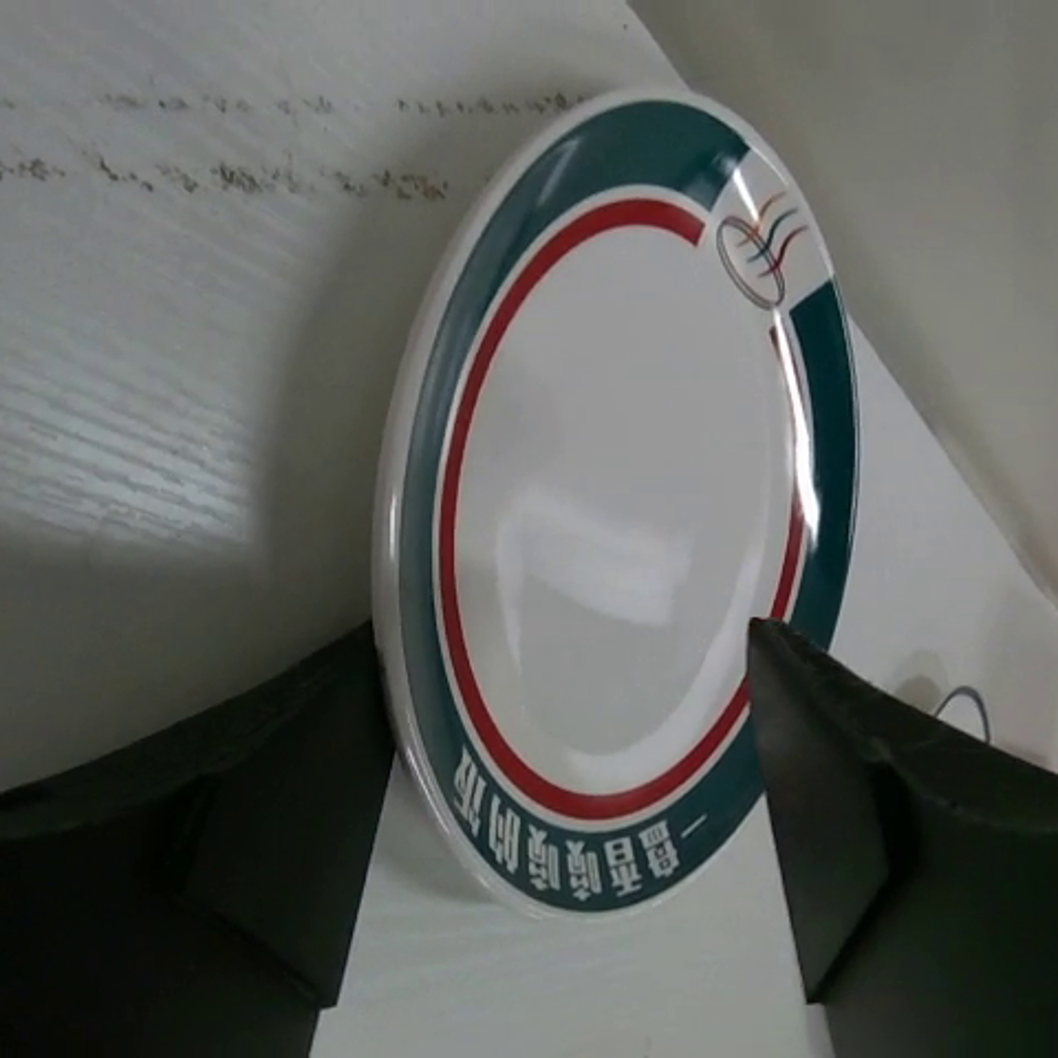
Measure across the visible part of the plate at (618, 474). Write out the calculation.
Physical span ≈ 16.4 cm
Edge pixels: (592, 916), (638, 93)
Span in the image = √((638 − 592)² + (916 − 93)²) = 824 px
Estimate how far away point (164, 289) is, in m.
0.112
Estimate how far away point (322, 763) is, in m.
0.109
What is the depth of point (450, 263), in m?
0.122
